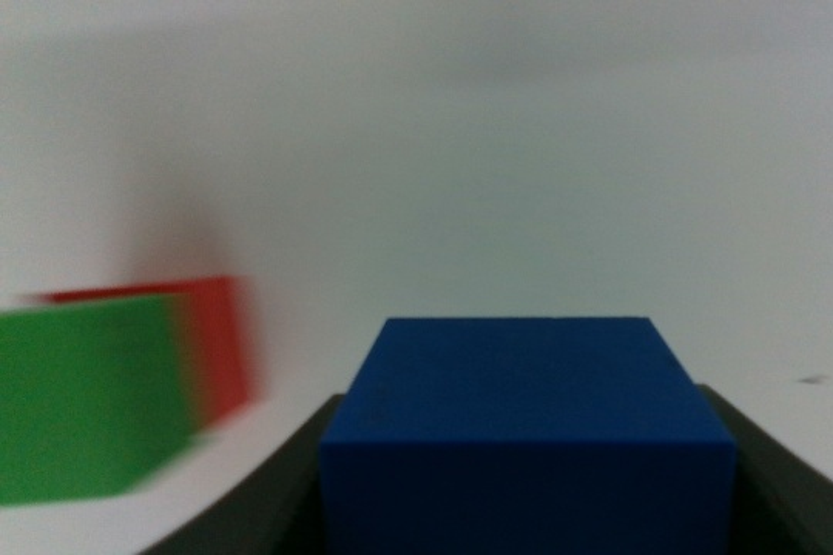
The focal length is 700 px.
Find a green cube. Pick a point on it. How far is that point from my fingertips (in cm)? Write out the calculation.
Where the fingertips would meet: at (526, 469), depth ≈ 11.9 cm
Green cube: at (94, 395), depth ≈ 17.8 cm
Forward = object depth - fingertip depth = 17.8 - 11.9 = 5.9 cm
Right of the fingertips ≈ -10.6 cm
Down from the fingertips ≈ -0.3 cm
Distance = √(forward² + right² + down²) = √(5.9² + (-10.6)² + (-0.3)²) = 12.1 cm
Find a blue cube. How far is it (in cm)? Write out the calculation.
Pixel: (526, 438)
Edges: (324, 436), (728, 436)
Apparent size = 728 - 324 = 404 px
True size ≈ 5.7 cm
Depth = focal length × true size / apparent size = 700 × 5.7 / 404 = 9.9 cm
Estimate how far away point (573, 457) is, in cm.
9.6
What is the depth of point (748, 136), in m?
0.267
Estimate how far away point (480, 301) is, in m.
0.267
